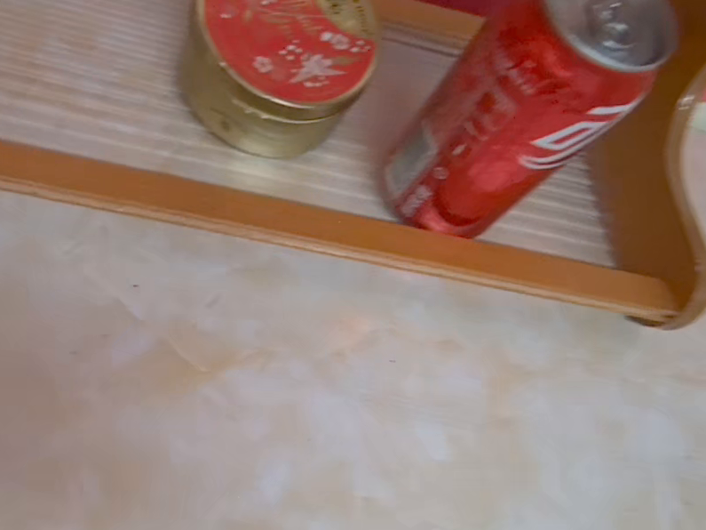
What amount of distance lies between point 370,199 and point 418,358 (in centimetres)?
8.8

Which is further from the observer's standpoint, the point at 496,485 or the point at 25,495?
the point at 496,485

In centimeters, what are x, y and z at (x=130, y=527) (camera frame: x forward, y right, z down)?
(20.5, -8.2, 9.3)

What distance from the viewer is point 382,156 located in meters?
0.372

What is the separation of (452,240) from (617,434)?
0.123 metres

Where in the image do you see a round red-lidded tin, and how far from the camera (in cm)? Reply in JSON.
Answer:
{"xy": [281, 47], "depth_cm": 31.5}

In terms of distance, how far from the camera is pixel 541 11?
0.268 meters

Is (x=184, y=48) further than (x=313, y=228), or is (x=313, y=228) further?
(x=184, y=48)

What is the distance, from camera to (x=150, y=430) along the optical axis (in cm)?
22.9

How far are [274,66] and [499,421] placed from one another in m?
0.193

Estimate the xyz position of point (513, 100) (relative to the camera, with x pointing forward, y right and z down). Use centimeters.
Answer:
(27.9, 5.7, -5.8)

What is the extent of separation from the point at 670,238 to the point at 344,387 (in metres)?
0.197

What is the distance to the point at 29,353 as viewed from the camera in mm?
220

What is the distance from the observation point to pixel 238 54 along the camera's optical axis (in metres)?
0.301

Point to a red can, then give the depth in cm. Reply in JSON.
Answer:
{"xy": [517, 105], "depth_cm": 27.9}

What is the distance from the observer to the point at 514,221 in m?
0.391

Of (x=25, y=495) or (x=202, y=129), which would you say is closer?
(x=25, y=495)

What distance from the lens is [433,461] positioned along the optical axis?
28.7cm

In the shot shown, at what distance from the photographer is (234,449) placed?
0.243 metres
